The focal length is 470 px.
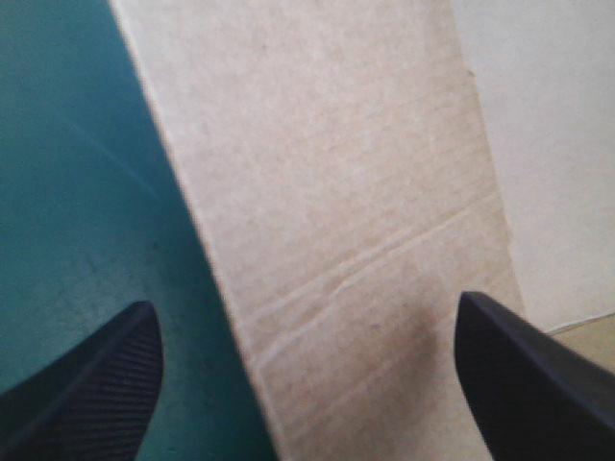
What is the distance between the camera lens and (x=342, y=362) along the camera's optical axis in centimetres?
11.1

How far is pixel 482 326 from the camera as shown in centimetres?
10.3

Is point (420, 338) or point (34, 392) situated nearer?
point (34, 392)

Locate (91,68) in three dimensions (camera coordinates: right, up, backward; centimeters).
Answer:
(-9.0, 5.9, -20.3)

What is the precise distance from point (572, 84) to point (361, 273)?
0.155 m

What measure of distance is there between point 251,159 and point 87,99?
136 millimetres

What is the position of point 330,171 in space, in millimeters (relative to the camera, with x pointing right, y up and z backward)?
(6, 8, -113)

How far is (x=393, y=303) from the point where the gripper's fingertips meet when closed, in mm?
22

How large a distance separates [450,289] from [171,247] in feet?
0.418

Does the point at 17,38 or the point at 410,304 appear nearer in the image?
the point at 410,304

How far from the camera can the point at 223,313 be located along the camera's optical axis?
0.218 meters

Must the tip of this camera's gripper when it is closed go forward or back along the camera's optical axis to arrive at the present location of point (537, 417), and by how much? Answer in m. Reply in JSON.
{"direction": "back", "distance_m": 0.038}

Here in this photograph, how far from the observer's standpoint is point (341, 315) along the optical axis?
112mm

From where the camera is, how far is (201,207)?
9.3 centimetres

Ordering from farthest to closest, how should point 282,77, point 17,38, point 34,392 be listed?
point 17,38
point 282,77
point 34,392

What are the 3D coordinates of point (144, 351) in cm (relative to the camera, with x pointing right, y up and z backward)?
(-3.6, -3.2, -10.7)

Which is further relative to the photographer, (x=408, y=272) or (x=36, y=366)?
(x=36, y=366)

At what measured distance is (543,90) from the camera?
0.688 ft

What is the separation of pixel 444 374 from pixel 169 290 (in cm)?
13.0

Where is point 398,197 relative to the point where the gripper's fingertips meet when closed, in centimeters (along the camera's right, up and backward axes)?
(2.3, 3.4, -0.6)

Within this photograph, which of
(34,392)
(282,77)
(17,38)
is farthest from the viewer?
(17,38)

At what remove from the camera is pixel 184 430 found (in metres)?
0.223

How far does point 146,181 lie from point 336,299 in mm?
129

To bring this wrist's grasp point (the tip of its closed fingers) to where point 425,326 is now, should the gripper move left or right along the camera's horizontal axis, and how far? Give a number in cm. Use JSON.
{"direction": "right", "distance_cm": 3.1}

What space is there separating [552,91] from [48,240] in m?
0.230

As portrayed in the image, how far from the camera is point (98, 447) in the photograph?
0.087 meters

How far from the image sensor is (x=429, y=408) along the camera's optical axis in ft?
0.419
